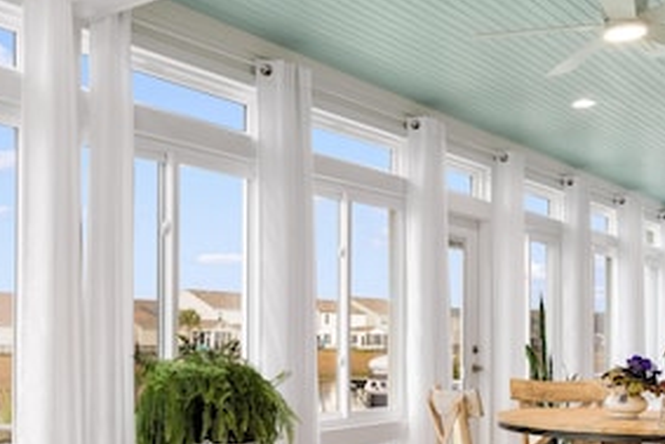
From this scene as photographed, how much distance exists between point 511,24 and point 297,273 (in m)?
1.89

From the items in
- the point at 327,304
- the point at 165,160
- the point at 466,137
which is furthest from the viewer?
the point at 466,137

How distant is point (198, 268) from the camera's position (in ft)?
16.9

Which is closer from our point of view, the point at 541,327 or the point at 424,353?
the point at 424,353

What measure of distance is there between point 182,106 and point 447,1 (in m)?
1.57

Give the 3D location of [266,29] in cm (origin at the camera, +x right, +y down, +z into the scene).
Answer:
(-39, -111, 537)

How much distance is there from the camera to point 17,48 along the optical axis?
4.26 m

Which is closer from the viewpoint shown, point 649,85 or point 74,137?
point 74,137

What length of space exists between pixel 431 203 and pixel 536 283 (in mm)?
2639

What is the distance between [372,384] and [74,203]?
3.12 metres

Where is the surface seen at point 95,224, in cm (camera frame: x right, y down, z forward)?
(-111, 1, 417)

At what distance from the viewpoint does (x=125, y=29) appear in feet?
14.5

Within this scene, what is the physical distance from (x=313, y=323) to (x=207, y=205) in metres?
0.97

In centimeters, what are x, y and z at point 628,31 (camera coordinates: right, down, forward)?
(141, -89, 450)

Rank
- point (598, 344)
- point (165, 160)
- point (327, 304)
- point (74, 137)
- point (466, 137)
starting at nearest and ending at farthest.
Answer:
point (74, 137), point (165, 160), point (327, 304), point (466, 137), point (598, 344)

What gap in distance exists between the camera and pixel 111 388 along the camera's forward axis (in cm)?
415

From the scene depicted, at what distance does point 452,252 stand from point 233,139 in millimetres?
2900

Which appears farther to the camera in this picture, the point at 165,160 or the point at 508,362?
the point at 508,362

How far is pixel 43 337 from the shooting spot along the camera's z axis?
3832 millimetres

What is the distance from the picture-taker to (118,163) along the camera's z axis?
171 inches

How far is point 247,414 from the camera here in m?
4.28

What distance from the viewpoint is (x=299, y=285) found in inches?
212

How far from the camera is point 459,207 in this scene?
744 cm
